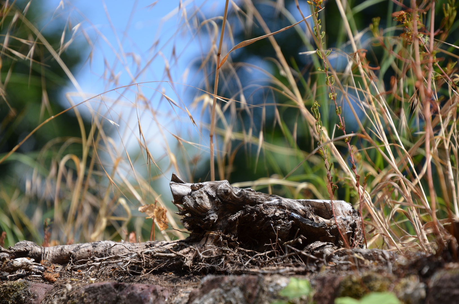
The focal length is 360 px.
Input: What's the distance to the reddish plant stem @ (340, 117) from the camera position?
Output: That's 35.6 centimeters.
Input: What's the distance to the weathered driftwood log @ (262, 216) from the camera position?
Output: That's 38.0 centimeters.
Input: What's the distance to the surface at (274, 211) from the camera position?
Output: That's 37.8 centimeters.
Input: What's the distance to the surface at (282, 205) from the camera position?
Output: That's 38.5 centimeters.
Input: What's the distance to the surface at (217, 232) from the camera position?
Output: That's 38.4 centimeters.
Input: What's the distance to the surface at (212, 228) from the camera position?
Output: That's 39.0 centimeters.
